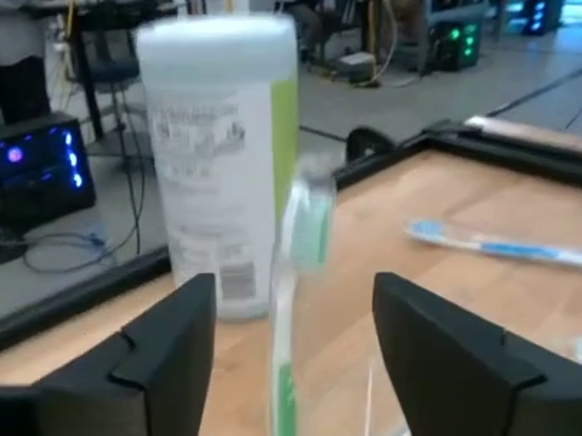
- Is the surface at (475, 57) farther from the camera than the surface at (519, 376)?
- yep
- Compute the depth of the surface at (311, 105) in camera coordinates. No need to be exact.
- Estimated at 12 ft.
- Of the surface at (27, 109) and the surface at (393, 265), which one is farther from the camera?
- The surface at (27, 109), by depth.
